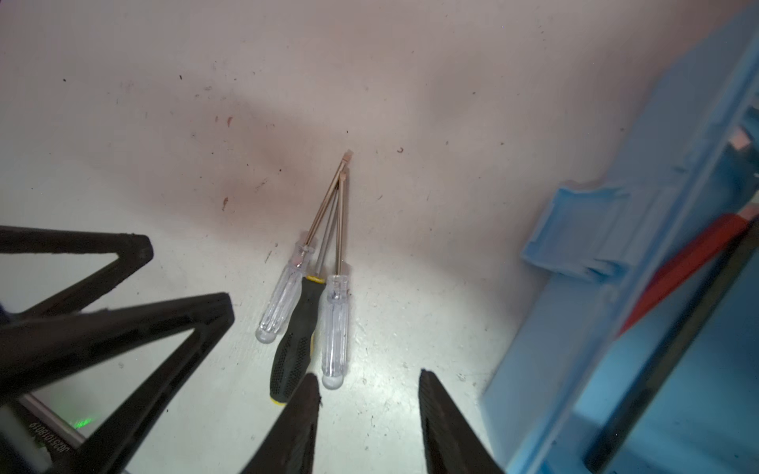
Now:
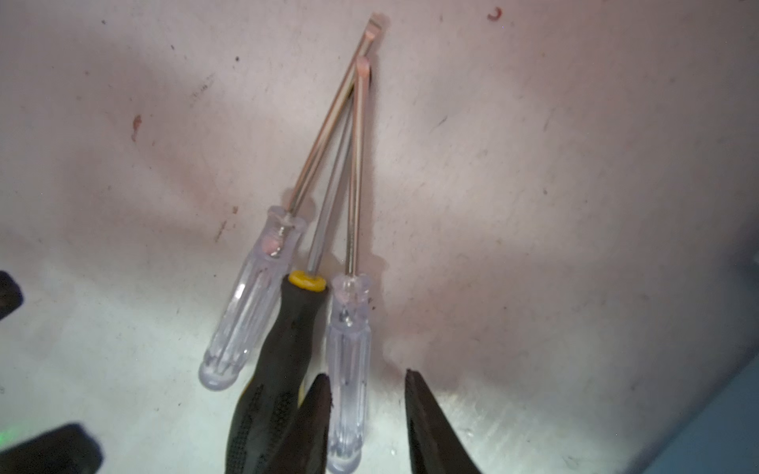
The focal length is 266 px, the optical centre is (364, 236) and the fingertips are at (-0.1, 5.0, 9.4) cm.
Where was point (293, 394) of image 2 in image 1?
[308, 339]
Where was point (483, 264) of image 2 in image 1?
[405, 267]
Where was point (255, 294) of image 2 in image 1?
[288, 288]
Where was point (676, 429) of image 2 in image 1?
[510, 350]
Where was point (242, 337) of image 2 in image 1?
[279, 314]
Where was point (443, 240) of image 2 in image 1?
[384, 256]
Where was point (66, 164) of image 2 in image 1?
[183, 224]
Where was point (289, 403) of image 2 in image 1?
[306, 343]
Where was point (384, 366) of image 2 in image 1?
[356, 326]
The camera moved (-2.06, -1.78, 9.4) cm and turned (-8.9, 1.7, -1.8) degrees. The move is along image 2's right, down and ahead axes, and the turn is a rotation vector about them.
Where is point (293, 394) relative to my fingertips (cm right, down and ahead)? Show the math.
Same point in image 1: (308, 339)
Lens distortion: small
With the camera's turn undone = (308, 339) rotated by (8.9, -1.7, 1.8) degrees = (300, 293)
Parallax in y = 293 − 394 = -101 px
Pixels from centre = 293 − 236 = 57 px
Depth = (focal length × move down − pixels from centre × move ahead) ÷ parallax = (266 × (-1.78) − 57 × 9.4) ÷ (-101) = (-473.48 − 535.8) ÷ (-101) = -1009.28 ÷ (-101) = 10.0 cm
Right of the camera ≈ -2.6 cm
Down from the camera ≈ 5.6 cm
Offset = (right, down, depth) − fingertips = (-2.6, 5.6, 10.0) − (-0.1, 5.0, 9.4) = (-2.5, 0.6, 0.6) cm
Would the fingertips close on that exact spot? maybe
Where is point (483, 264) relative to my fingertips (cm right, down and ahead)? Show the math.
Same point in image 1: (405, 267)
Lens distortion: small
With the camera's turn undone = (405, 267) rotated by (8.9, -1.7, 1.8) degrees = (396, 227)
Parallax in x = 396 − 483 = -87 px
Pixels from centre = 396 − 364 = 32 px
Depth = (focal length × move right − pixels from centre × move ahead) ÷ parallax = (266 × (-2.06) − 32 × 9.4) ÷ (-87) = (-547.96 − 300.8) ÷ (-87) = -848.76 ÷ (-87) = 9.8 cm
Right of the camera = (x − centre x) × depth ÷ focal length = (483 − 364) × 9.8 ÷ 266 = 4.4 cm
Down from the camera = (y − centre y) × depth ÷ focal length = (264 − 236) × 9.8 ÷ 266 = 1.0 cm
Offset = (right, down, depth) − fingertips = (4.4, 1.0, 9.8) − (-0.1, 5.0, 9.4) = (4.5, -4.0, 0.4) cm
Would the fingertips close on that exact spot? no
